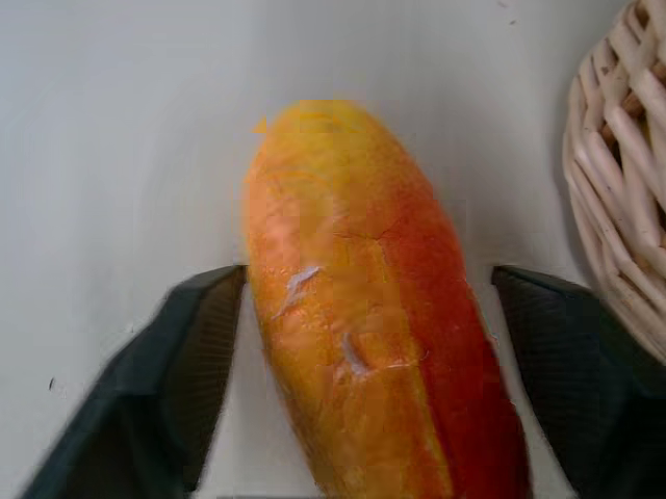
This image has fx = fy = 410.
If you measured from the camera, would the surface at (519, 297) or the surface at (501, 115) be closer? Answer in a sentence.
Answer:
Between the surface at (519, 297) and the surface at (501, 115), the one closer to the camera is the surface at (519, 297).
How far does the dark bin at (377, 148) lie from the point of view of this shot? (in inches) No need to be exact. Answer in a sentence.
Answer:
I can't spot any dark bin.
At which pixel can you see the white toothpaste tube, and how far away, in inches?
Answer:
No white toothpaste tube in view, so I can't say.
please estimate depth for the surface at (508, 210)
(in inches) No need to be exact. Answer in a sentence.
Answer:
The surface at (508, 210) appears at a camera distance of 5 inches.
